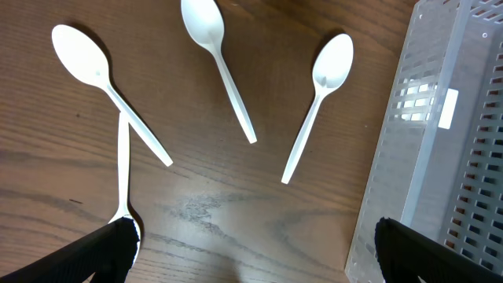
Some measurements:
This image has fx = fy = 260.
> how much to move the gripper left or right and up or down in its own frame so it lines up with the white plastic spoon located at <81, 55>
left 17.0cm, up 3.9cm
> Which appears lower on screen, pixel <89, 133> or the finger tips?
the finger tips
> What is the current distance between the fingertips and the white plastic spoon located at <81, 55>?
roughly 25.7cm
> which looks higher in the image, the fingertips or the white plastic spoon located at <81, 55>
the white plastic spoon located at <81, 55>
